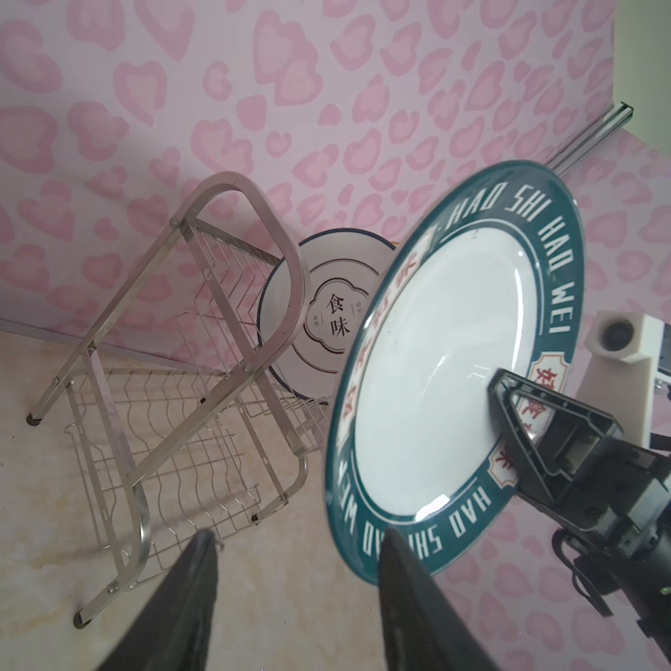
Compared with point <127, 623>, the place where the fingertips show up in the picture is higher.
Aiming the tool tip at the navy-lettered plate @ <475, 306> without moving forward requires 98 millimeters right and 11 millimeters up.
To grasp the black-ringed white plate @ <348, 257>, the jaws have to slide right.
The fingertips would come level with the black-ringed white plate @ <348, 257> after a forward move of 391 millimeters.
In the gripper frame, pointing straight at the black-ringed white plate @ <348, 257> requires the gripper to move down.
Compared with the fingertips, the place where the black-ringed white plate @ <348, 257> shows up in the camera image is higher.
